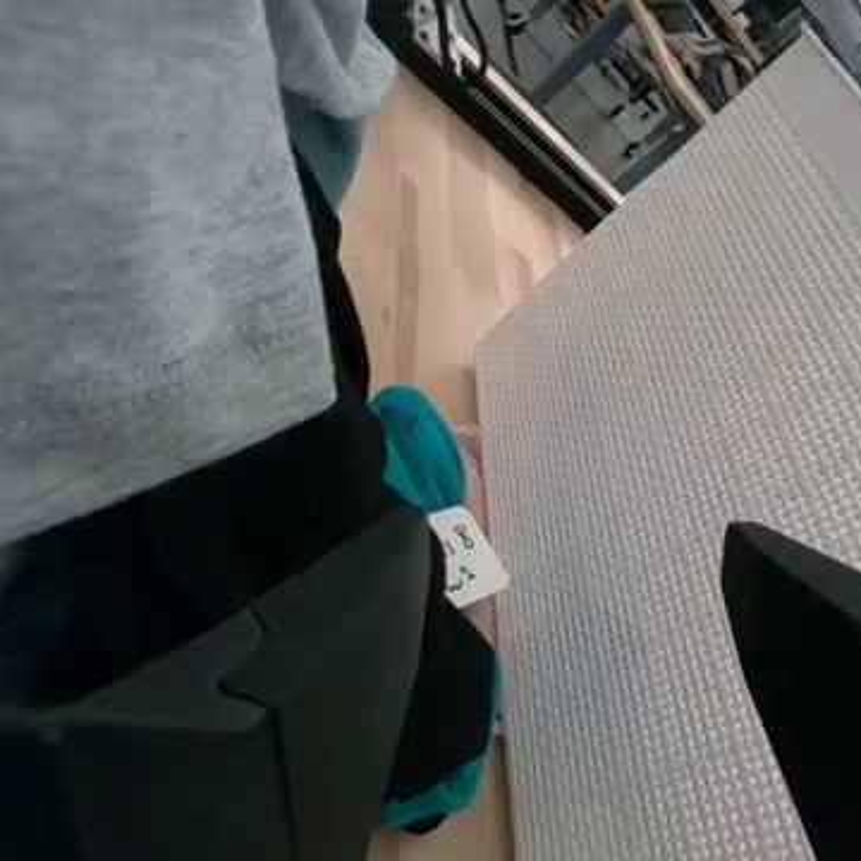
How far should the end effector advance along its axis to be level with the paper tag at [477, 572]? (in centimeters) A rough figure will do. About 14 cm.
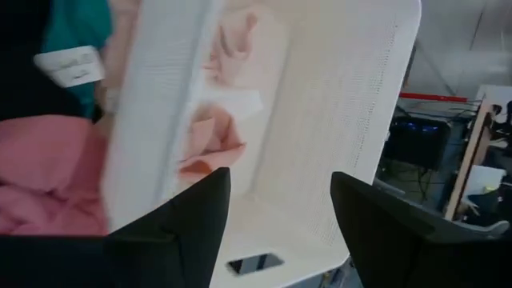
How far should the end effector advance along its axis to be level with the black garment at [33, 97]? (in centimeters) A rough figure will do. About 14 cm.
